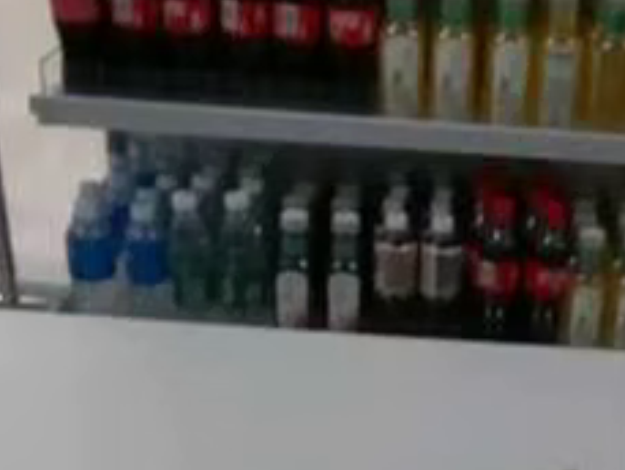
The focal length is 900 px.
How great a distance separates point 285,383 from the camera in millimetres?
444

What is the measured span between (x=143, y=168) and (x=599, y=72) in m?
0.74

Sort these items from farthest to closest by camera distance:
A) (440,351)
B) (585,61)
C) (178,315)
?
(178,315), (585,61), (440,351)

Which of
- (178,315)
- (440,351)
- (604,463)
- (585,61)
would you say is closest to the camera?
(604,463)

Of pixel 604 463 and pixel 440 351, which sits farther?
pixel 440 351

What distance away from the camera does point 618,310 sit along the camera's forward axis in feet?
4.24

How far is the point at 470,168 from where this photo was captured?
1.46 m

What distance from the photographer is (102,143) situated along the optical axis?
67.23 inches

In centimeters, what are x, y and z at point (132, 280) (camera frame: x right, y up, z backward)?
(-24.7, -6.7, -136.4)

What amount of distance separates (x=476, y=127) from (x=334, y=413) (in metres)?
0.87

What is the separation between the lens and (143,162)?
5.092 feet

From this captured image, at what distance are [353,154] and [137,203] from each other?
360 millimetres

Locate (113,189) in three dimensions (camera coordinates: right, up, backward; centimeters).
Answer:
(-29.0, 6.4, -146.4)

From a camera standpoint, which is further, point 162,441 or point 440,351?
point 440,351

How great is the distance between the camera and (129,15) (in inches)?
50.10

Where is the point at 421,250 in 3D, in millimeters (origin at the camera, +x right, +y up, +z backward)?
(161, -22, -1311)

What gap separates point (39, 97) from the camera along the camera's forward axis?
1318 mm

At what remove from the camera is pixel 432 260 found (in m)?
1.30

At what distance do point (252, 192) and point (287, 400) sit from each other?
3.159 ft

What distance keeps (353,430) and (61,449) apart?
0.397ft

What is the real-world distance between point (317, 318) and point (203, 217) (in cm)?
21.8

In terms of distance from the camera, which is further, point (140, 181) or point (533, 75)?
point (140, 181)

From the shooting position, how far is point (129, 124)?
1.30 meters
